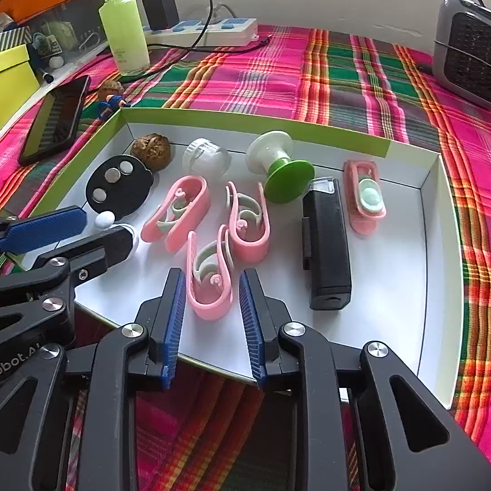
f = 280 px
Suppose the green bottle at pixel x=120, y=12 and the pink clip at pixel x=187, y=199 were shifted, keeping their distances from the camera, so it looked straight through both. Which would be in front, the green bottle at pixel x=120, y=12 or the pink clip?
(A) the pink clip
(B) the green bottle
A
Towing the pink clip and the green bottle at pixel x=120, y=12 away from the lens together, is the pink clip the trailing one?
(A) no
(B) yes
B
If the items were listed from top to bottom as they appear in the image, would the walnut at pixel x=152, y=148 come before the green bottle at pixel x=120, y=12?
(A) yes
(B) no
B
